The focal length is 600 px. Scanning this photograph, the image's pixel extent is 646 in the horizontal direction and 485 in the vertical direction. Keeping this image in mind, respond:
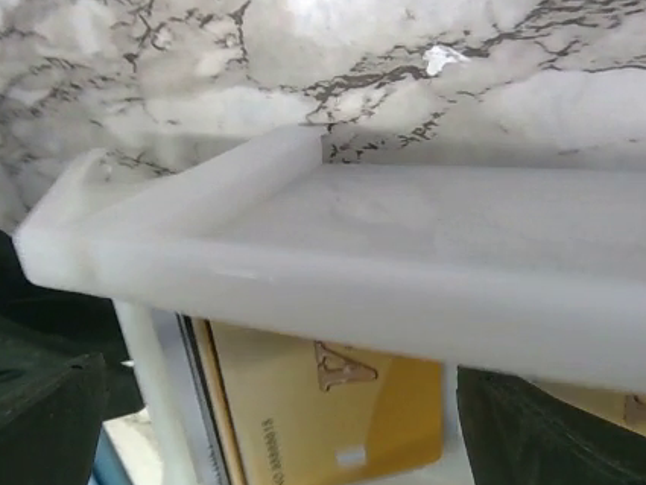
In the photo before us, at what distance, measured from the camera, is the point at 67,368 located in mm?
130

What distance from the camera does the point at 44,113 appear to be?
207mm

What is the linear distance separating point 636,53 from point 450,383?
91mm

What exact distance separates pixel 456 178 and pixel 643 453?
0.069 m

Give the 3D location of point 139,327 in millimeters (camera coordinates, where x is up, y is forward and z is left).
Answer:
(-22, 154, 48)

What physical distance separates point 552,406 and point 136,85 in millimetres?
145

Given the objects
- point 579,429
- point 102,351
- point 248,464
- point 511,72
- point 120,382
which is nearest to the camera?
point 579,429

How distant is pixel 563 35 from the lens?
122 millimetres

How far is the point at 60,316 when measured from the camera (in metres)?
0.201

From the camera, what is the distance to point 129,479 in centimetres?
28.3

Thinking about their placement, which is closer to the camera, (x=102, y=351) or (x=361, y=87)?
(x=361, y=87)

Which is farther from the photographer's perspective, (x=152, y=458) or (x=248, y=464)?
(x=152, y=458)

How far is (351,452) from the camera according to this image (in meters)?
0.156

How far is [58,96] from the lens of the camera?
20.0cm

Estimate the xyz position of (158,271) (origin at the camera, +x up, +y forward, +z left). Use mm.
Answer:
(-5, 93, 26)

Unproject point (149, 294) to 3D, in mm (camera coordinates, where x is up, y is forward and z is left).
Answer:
(-8, 96, 28)

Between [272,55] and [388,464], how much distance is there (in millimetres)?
112

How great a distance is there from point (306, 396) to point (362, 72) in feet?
0.265

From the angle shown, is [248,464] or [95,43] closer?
[248,464]

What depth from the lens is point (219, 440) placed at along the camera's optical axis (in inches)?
6.02

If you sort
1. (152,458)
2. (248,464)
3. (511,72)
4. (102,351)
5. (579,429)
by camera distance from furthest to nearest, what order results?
(152,458)
(102,351)
(248,464)
(511,72)
(579,429)

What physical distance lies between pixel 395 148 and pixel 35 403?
9.8 centimetres

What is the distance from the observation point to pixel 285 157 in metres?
0.142
